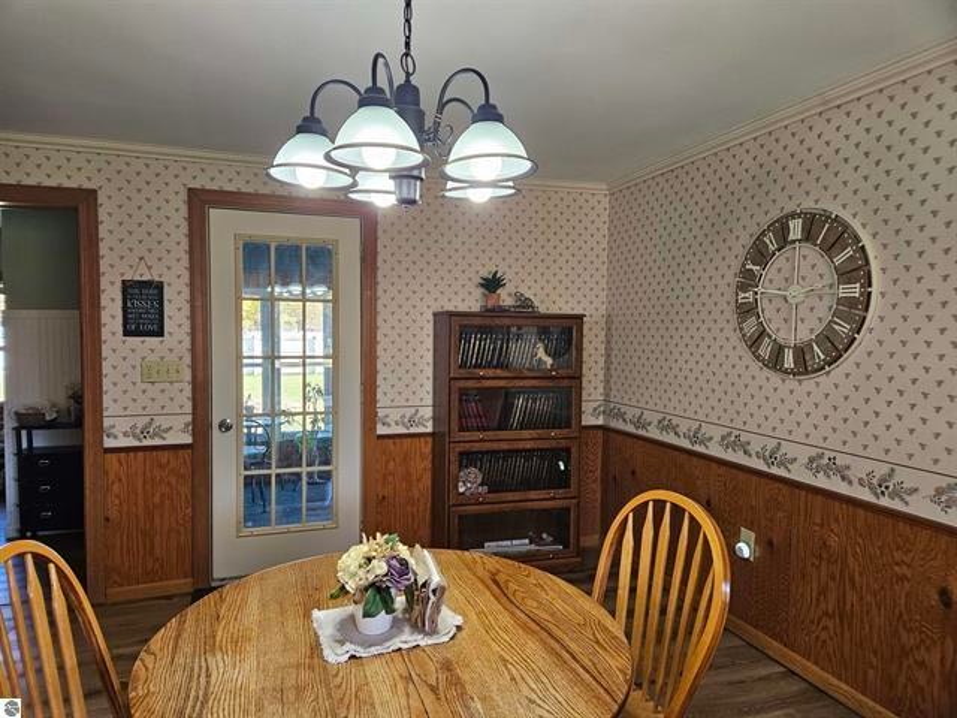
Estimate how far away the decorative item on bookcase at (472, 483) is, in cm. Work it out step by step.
Endpoints: (456, 485), (488, 485)
True size ≈ 17.7 cm
Apparent size = 488 - 456 = 32 px
Focal length ≈ 620 px
Depth = focal length × true size / apparent size = 620 × 17.7 / 32 = 342.9 cm
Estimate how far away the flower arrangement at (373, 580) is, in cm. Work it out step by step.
Endpoints: (335, 574), (416, 574)
True size ≈ 18.4 cm
Apparent size = 416 - 335 = 81 px
Depth = focal length × true size / apparent size = 620 × 18.4 / 81 = 140.8 cm
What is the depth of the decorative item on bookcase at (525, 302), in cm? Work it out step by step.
Endpoints: (509, 307), (537, 307)
True size ≈ 16.3 cm
Apparent size = 537 - 509 = 28 px
Depth = focal length × true size / apparent size = 620 × 16.3 / 28 = 360.9 cm
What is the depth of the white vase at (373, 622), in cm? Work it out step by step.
Endpoints: (353, 618), (394, 618)
True size ≈ 9.4 cm
Apparent size = 394 - 353 = 41 px
Depth = focal length × true size / apparent size = 620 × 9.4 / 41 = 142.1 cm
